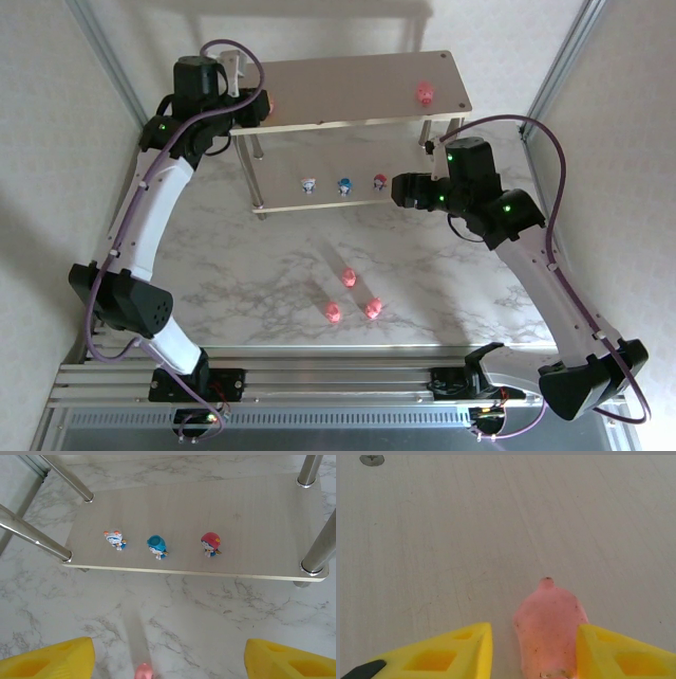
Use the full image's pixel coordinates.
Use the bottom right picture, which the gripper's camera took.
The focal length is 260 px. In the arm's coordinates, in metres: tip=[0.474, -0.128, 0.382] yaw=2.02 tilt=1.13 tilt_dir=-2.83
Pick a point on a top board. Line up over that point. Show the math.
Top board: pixel (522, 499)
Where the gripper would land: (535, 637)
Offset right in the picture: about -0.004 m
Offset up in the picture: about 0.090 m
Picture right, in the arm's axes = (cos(yaw), sin(yaw)) = (cos(2.02), sin(2.02)) = (-0.434, 0.901)
Picture up, in the arm's axes = (-sin(yaw), cos(yaw)) = (-0.901, -0.434)
Move = offset right * picture right + offset up * picture up = -0.004 * (-0.434, 0.901) + 0.090 * (-0.901, -0.434) = (-0.079, -0.043) m
New position = tip + move = (0.474, -0.128) + (-0.079, -0.043) = (0.395, -0.171) m
Distance to move = sqrt((-0.079)^2 + (-0.043)^2) = 0.090 m
Lined up before the move (within 0.02 m)? 0.090 >= 0.02, so no
